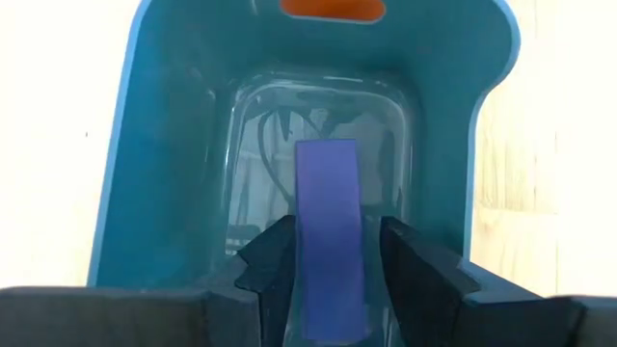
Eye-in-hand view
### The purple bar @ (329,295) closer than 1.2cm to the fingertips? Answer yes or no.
No

